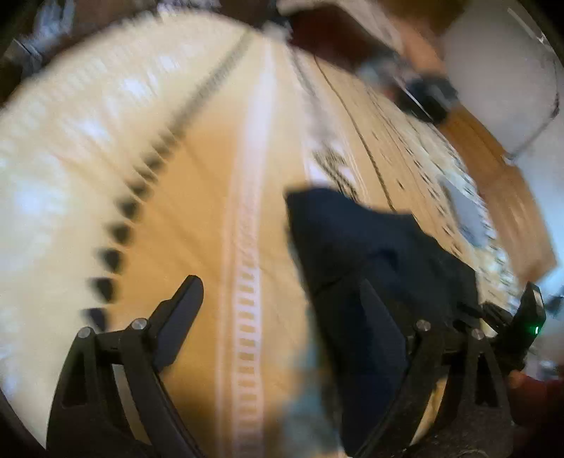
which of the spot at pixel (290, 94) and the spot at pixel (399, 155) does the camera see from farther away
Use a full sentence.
Given the spot at pixel (290, 94) and the spot at pixel (399, 155), the farther one from the lens is the spot at pixel (399, 155).
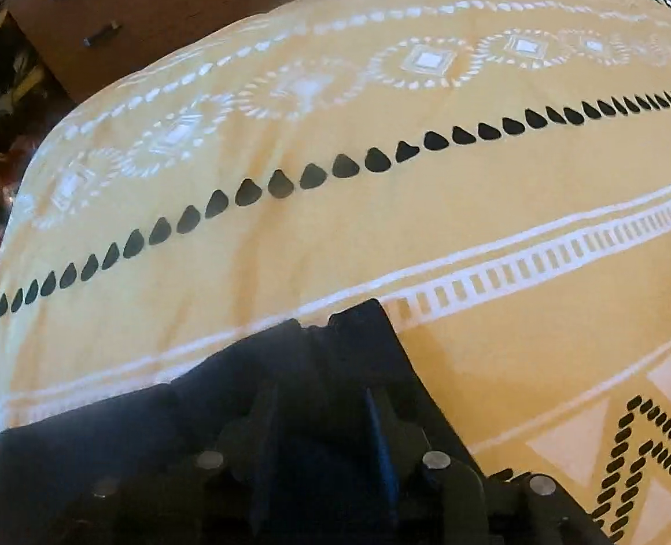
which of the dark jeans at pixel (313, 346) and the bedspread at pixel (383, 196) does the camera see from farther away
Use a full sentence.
Given the dark jeans at pixel (313, 346) and the bedspread at pixel (383, 196), the farther one from the lens is the bedspread.
